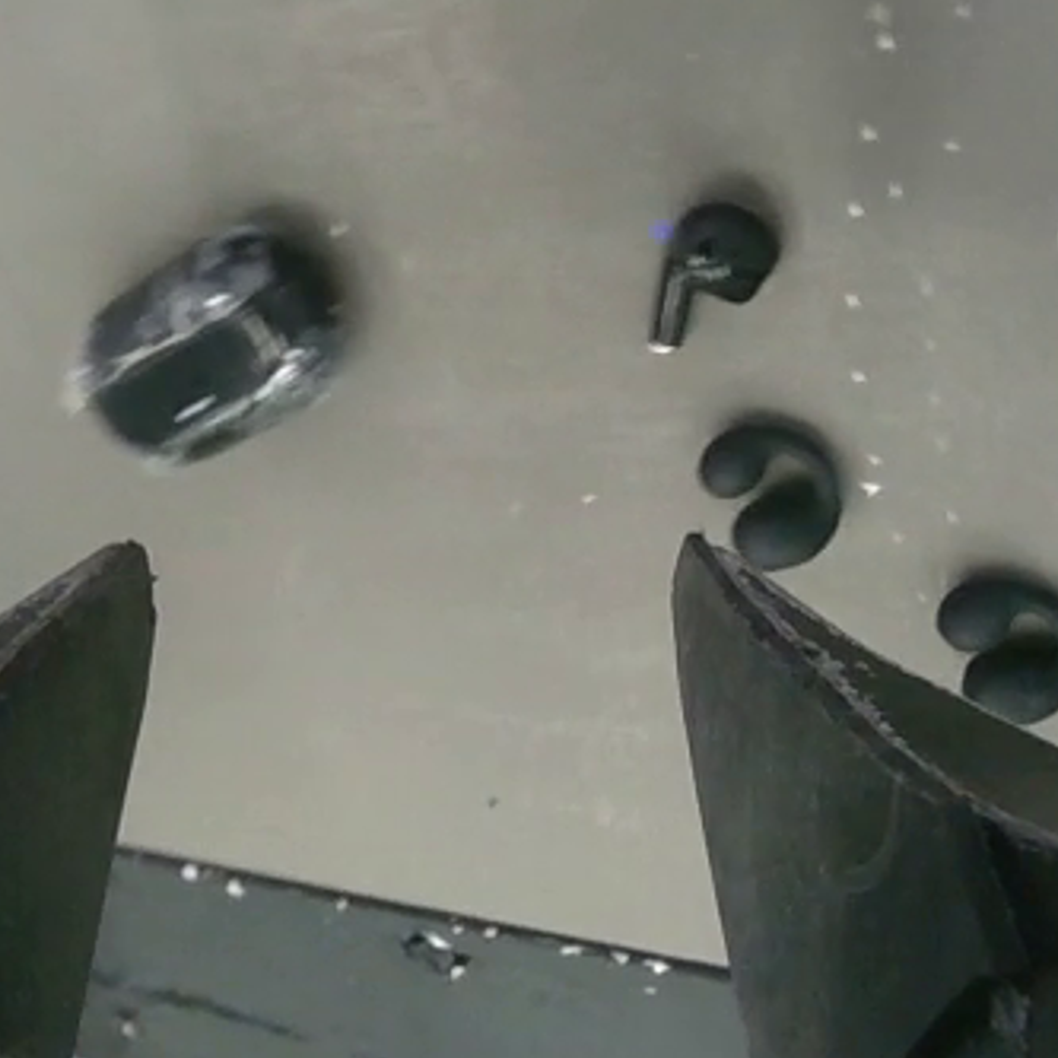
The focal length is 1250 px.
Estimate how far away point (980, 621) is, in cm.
21.6
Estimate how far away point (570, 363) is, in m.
0.238
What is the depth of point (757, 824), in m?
0.112
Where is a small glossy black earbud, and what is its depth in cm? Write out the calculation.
Position in the image: (1021, 633)
Endpoints: (988, 574), (1044, 715)
Size in the image = √((1044 − 988)² + (715 − 574)²) = 152 px
True size ≈ 2.6 cm
Distance = focal length × true size / size in the image = 1250 × 2.6 / 152 = 21.4 cm
